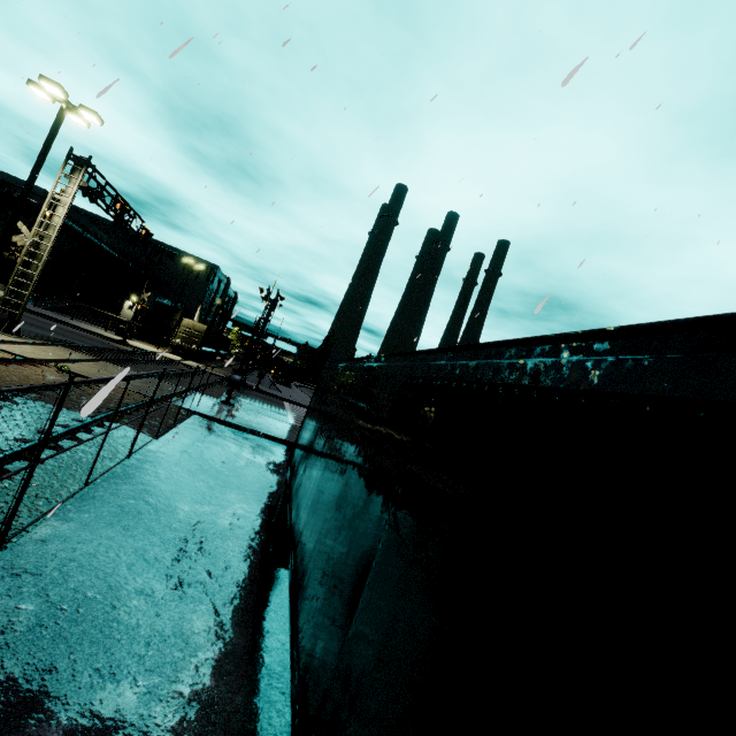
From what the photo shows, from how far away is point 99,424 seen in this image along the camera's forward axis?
917 centimetres

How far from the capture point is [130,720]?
11.1 feet

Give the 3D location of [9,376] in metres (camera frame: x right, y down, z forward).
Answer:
(-10.66, 0.26, 10.95)

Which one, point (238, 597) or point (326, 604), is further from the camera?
point (238, 597)

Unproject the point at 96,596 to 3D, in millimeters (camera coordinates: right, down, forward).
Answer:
(-3228, 2709, 4367)

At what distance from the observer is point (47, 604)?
3893 mm

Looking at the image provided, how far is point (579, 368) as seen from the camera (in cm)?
129

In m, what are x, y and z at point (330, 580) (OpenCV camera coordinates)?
(-0.30, 1.72, 2.99)

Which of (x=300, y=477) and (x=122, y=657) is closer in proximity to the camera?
(x=122, y=657)

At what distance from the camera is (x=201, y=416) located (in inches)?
607

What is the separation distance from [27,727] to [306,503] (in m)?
3.05

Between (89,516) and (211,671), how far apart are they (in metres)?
3.12

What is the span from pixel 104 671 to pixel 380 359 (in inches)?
167

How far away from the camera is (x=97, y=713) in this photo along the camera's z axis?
131 inches

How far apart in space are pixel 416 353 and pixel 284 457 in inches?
521

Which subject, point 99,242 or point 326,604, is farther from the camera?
point 99,242

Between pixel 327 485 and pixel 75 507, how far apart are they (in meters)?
4.41

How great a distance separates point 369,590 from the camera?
224 centimetres

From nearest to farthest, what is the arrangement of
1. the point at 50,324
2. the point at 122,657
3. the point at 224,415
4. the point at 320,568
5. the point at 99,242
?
the point at 320,568 → the point at 122,657 → the point at 224,415 → the point at 50,324 → the point at 99,242

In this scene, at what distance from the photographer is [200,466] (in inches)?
397

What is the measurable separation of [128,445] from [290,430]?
34.3 ft

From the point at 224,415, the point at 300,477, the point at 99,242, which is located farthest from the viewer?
the point at 99,242

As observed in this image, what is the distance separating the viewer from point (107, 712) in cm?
338
